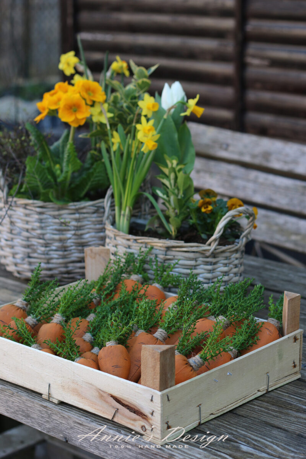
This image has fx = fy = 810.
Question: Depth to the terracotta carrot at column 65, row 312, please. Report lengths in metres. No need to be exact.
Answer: 1.1

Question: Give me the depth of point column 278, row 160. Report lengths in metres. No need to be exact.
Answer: 2.0

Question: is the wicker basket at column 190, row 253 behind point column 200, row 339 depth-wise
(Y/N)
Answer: Y

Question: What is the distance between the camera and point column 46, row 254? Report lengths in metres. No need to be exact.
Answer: 1.4

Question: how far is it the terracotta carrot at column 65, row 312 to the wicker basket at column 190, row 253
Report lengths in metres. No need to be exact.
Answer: 0.2

